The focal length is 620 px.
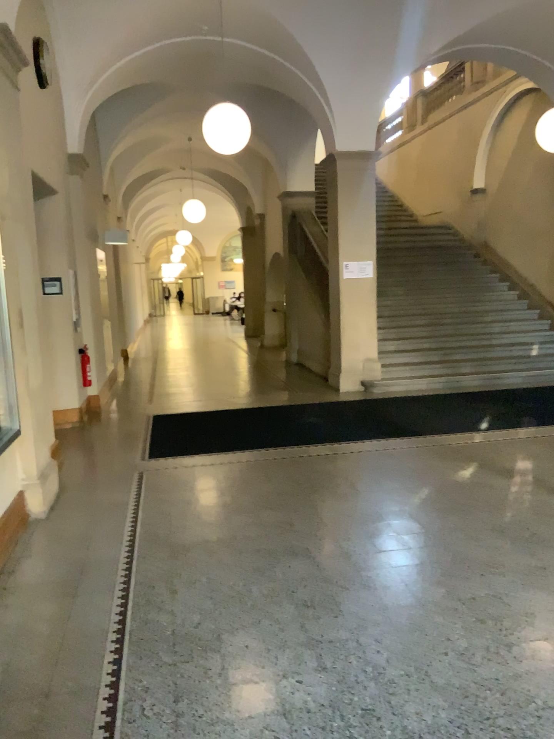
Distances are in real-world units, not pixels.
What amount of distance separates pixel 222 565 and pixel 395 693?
134cm

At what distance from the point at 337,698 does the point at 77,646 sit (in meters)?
1.18

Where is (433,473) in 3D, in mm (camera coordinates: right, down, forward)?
(1263, 901, 4957)

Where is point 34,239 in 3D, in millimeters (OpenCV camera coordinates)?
(-1757, -887, 4492)

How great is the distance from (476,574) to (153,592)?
1.70 m

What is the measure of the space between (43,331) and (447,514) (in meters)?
3.25

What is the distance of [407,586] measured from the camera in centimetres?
316

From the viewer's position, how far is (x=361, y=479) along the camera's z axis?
4938 millimetres

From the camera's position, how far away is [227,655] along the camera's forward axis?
262 centimetres

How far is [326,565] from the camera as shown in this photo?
3.42 metres

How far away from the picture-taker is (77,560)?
3.58 metres

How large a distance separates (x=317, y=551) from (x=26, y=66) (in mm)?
3876

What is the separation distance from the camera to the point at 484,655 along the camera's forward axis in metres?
2.57

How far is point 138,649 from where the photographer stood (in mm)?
2691

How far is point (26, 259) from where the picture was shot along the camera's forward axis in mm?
4250

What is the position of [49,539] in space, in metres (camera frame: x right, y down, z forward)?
(-1.43, 1.13, 3.89)

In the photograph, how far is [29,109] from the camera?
14.5ft
